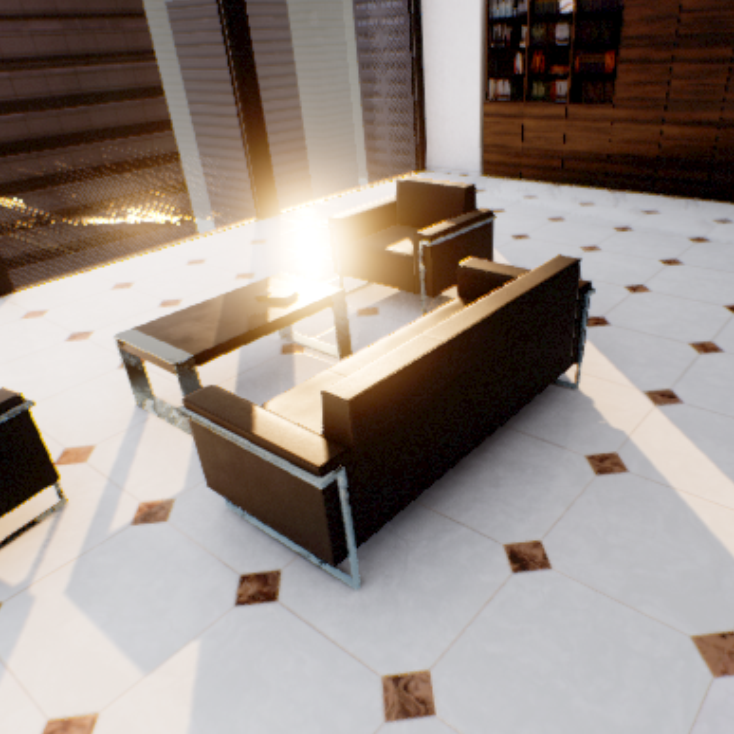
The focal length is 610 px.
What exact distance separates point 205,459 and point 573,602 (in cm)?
156

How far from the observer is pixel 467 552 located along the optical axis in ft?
7.81

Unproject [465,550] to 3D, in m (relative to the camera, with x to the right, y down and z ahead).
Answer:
(0.41, 0.75, 2.39)

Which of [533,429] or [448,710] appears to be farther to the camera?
[533,429]

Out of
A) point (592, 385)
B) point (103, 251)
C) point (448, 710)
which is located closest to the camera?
point (448, 710)

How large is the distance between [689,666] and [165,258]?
5.75 meters

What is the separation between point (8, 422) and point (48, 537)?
0.55 m

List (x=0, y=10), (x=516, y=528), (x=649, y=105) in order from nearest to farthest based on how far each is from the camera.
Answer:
(x=516, y=528), (x=649, y=105), (x=0, y=10)

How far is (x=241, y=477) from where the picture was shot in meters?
2.38

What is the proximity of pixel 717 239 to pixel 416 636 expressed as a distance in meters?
5.17

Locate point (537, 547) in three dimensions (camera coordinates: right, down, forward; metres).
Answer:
(0.70, 0.74, 2.37)

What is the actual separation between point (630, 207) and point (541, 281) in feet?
15.6

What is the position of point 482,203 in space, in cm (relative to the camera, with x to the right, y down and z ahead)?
(142, -194, 736)

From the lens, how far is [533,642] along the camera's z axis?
1.98 metres

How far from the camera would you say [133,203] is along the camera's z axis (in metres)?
65.1

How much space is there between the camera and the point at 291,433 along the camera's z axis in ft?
7.08

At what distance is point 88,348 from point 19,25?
6305cm

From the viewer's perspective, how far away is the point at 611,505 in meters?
2.53

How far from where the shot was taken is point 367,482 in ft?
7.13

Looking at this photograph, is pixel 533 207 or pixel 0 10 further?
pixel 0 10

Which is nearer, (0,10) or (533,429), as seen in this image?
(533,429)

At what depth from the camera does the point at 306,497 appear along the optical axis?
2100 mm

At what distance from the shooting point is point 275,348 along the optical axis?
168 inches
